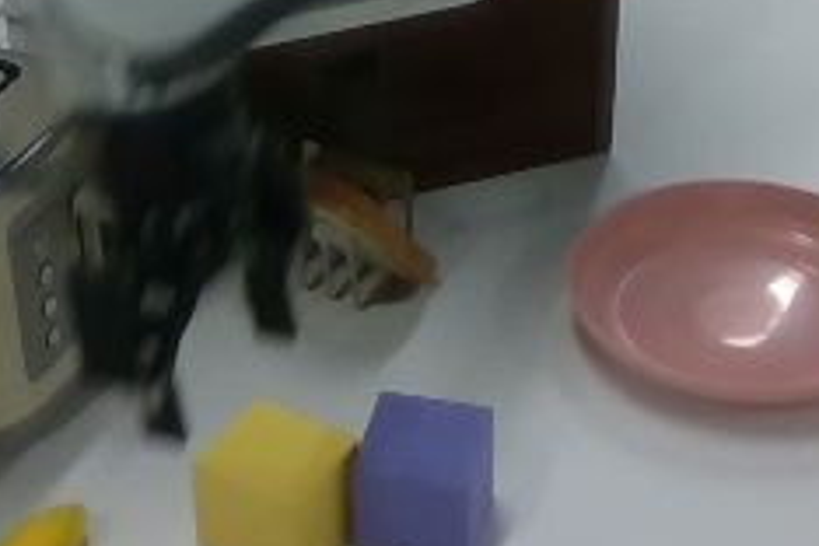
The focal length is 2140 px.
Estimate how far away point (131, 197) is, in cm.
90.1
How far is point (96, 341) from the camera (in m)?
0.905
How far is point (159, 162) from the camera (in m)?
0.889
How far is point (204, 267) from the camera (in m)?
0.927
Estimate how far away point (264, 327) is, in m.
1.012
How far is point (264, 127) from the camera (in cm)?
97.4
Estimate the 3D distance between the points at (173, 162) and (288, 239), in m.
0.119
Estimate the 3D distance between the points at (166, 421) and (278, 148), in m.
0.135
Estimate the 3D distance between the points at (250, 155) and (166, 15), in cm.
20.0
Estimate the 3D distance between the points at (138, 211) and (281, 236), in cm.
10.5
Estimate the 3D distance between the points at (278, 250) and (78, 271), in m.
0.121
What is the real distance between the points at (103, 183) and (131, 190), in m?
0.015
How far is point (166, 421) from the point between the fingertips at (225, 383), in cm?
5.5
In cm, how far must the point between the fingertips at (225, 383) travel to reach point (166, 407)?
5.5
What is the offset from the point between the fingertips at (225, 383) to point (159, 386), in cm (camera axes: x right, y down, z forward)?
-3.1, -0.5, -5.3
